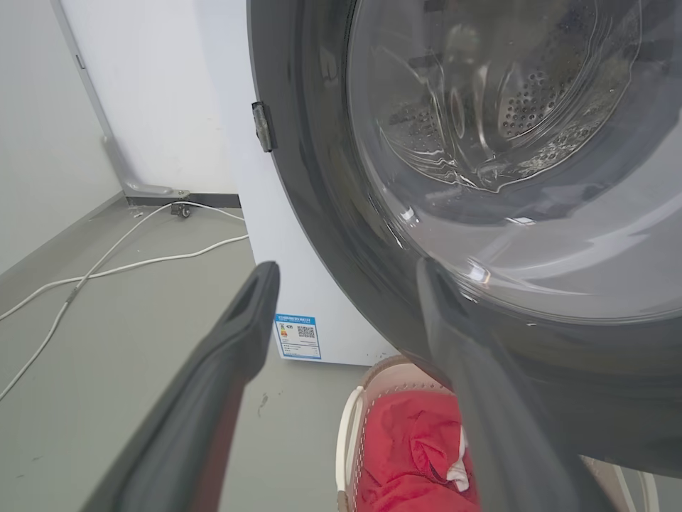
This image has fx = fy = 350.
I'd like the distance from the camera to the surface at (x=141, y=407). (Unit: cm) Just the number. 61.3
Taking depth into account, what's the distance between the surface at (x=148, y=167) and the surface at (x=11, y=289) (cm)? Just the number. 49.0
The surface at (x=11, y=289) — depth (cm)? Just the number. 88.7
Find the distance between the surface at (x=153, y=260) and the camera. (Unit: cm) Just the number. 97.7
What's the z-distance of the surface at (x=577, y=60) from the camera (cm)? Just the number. 32.0
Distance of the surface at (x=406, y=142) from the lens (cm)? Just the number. 39.4
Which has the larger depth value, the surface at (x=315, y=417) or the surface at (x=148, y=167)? surface at (x=148, y=167)
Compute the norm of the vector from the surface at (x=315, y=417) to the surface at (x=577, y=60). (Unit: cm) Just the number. 59.3
